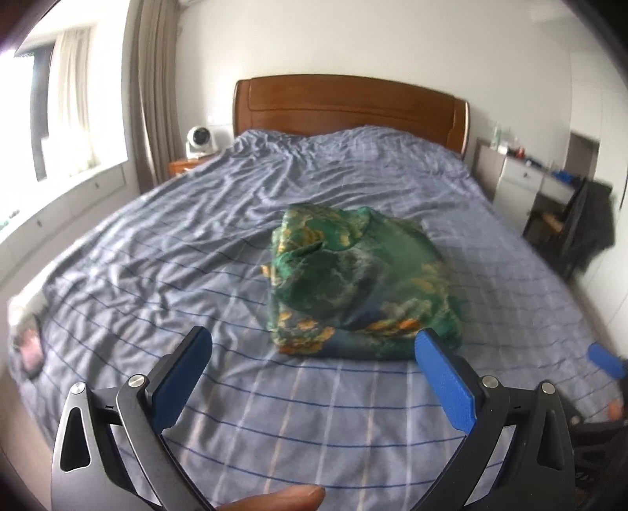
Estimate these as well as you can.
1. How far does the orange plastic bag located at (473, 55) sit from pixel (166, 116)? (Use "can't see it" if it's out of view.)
can't see it
2. Could you tell me how far apart pixel (334, 248) and pixel (392, 341) really are?
14.7 centimetres.
3. Find a wooden headboard. Give the pixel, then the depth in cm. (Use "can't see it" if it's out of view.)
(349, 104), 149.4 centimetres
4. Along the viewing direction, how far away is pixel (375, 288)?
28.0 centimetres.
5. Point to the bed, then give the depth in cm. (Use "can't see it" if it's out of view.)
(165, 244), 51.9 centimetres
6. Where in the image do you see a folded green garment, and how far from the camera (in cm)? (Use "can't see it" if it's out of view.)
(361, 283), 28.3 centimetres
